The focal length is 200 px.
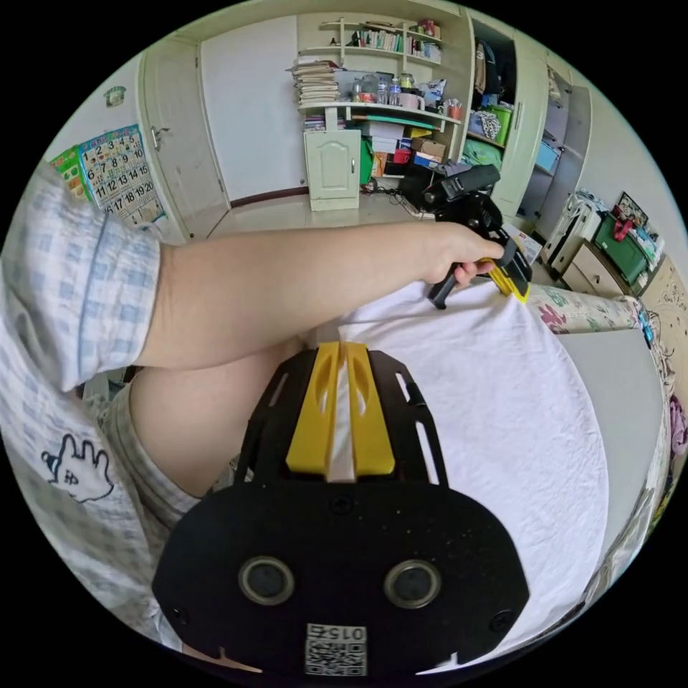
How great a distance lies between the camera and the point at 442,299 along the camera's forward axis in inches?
8.85

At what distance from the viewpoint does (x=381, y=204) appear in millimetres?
1754

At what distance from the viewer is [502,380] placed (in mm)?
181

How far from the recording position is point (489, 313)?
0.222m

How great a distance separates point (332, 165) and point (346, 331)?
1.809m

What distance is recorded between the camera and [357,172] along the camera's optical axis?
1.342 meters

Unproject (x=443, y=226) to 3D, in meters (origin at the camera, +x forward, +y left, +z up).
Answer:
(0.158, -0.097, 0.114)

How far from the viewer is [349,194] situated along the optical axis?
1507 mm

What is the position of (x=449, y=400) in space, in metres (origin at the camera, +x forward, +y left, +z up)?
(0.174, -0.104, -0.051)

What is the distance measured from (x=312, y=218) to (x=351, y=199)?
0.409 metres

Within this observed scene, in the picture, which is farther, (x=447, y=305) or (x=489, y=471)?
(x=447, y=305)

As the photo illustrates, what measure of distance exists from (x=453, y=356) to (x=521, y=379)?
0.322 ft

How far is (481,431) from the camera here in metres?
0.159

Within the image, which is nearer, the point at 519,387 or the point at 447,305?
the point at 519,387

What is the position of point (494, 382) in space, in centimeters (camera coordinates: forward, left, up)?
(18.1, -16.6, -3.8)

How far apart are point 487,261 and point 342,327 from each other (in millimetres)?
204

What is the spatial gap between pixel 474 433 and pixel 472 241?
0.188 m

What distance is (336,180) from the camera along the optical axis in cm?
138.8

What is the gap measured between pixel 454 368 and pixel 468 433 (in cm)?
6.7

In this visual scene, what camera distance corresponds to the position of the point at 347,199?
1552 mm
